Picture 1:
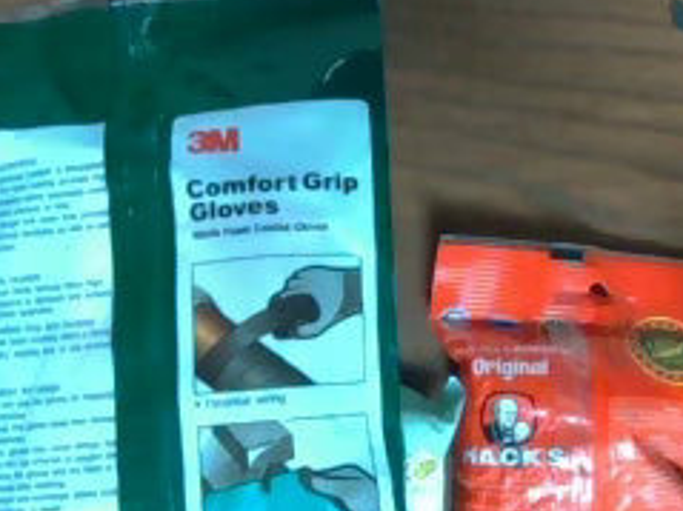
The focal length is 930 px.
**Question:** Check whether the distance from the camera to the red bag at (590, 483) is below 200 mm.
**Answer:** no

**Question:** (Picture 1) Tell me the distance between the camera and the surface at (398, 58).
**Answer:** 331 mm

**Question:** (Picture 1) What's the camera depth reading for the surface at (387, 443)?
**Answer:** 274 mm

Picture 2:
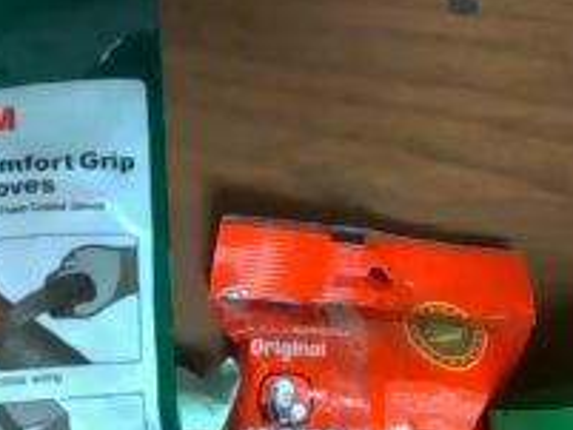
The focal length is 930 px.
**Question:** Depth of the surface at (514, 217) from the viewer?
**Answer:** 351 mm

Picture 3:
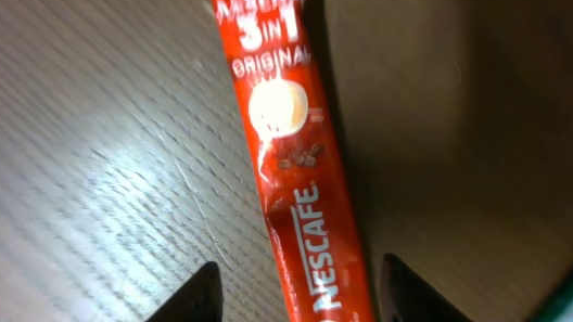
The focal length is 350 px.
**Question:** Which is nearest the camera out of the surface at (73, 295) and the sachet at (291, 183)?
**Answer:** the sachet at (291, 183)

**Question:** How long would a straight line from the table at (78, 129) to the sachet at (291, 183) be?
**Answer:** 78 mm

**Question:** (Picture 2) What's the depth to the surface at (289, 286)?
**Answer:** 302 mm

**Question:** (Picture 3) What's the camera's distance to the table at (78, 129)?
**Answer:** 123 mm

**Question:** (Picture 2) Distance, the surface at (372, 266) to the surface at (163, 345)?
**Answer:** 79 mm

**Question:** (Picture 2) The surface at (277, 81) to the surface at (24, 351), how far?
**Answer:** 135 mm

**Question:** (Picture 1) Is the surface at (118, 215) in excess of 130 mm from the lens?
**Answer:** yes

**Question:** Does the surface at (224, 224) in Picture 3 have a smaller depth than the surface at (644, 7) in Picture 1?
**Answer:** yes

